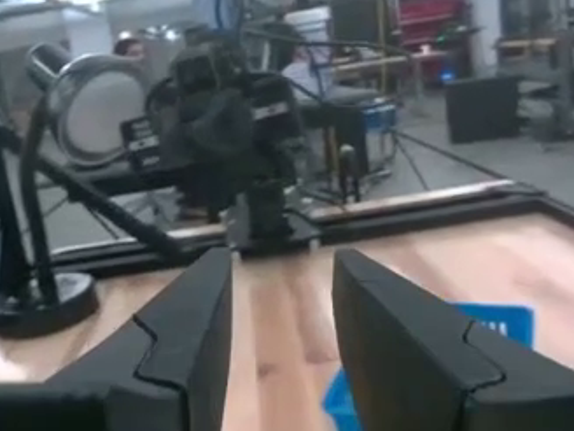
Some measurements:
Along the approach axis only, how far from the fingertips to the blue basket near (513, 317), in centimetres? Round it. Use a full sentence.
In the gripper's forward direction, the gap from the tips to the blue basket near (513, 317) measures 26 centimetres.
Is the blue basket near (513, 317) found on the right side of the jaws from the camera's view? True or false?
true
